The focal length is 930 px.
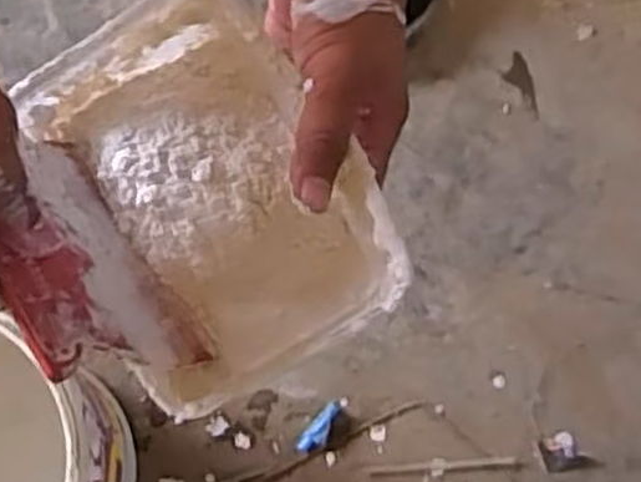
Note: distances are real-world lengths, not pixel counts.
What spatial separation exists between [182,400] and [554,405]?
375 millimetres

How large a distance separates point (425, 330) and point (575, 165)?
0.583 ft

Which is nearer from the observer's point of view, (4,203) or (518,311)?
(4,203)

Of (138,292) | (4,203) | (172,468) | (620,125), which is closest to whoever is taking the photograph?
(4,203)

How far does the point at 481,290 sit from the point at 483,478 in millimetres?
136

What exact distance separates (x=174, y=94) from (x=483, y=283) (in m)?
0.336

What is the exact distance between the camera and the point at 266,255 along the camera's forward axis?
43.3 centimetres

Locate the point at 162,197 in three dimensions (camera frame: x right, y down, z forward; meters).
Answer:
(-0.071, -0.020, 0.415)

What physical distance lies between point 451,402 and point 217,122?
0.337 metres

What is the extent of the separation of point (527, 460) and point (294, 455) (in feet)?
0.547

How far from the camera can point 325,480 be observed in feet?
2.163

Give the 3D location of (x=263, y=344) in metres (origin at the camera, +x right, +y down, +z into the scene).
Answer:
(-0.027, 0.048, 0.431)

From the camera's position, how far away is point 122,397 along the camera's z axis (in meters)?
0.666

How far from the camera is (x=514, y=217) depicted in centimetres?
71.5

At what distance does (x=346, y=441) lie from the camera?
2.188ft

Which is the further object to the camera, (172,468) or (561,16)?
(561,16)

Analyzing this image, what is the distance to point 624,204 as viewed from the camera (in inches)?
28.21

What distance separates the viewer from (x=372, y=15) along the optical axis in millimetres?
382

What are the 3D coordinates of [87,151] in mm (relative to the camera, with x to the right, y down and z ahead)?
(-110, -42, 434)

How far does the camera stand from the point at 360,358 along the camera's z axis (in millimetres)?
689

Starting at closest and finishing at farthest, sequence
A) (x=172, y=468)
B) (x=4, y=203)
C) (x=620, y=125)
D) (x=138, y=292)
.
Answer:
(x=4, y=203), (x=138, y=292), (x=172, y=468), (x=620, y=125)

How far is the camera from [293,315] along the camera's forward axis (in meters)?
0.429

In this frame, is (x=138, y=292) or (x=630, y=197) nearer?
(x=138, y=292)
